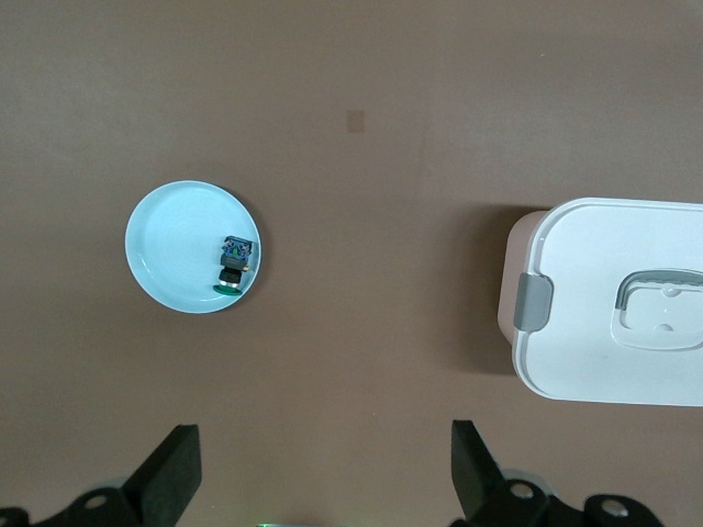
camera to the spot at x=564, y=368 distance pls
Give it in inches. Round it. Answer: Roughly 19 in
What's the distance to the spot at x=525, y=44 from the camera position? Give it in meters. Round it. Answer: Roughly 0.56 m
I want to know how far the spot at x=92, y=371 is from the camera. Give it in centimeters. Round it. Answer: Roughly 63 cm
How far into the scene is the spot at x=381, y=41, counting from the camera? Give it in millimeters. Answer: Roughly 557 mm
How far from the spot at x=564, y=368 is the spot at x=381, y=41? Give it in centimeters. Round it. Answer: Roughly 47 cm
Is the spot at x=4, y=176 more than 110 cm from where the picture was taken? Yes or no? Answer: No
